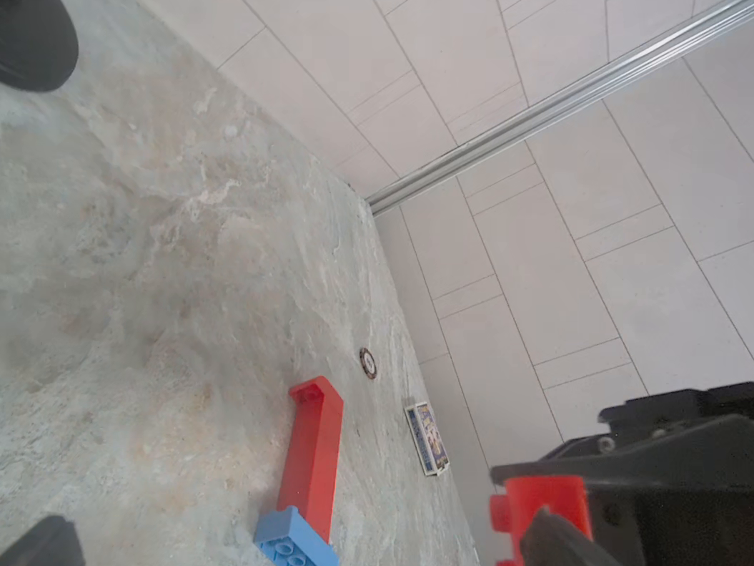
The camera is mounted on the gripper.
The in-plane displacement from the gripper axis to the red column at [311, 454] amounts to 0.4 centimeters right and 21.0 centimeters down.
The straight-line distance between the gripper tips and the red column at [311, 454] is 29.5 centimeters.
